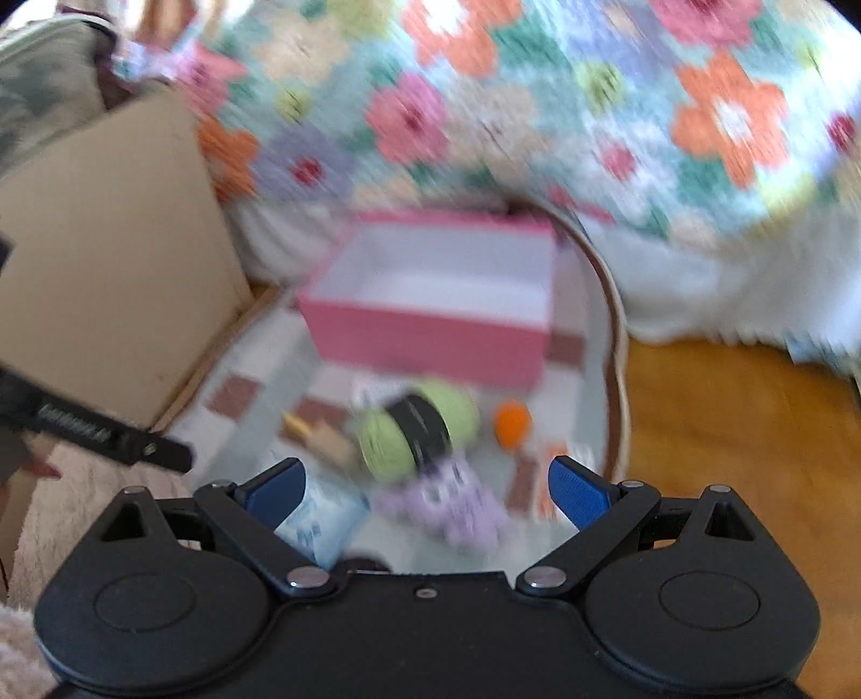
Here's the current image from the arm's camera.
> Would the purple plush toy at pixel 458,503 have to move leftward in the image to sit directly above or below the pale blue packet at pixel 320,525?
Yes.
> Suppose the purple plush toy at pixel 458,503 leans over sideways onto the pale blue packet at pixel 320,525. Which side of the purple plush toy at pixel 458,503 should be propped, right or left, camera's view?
Left.
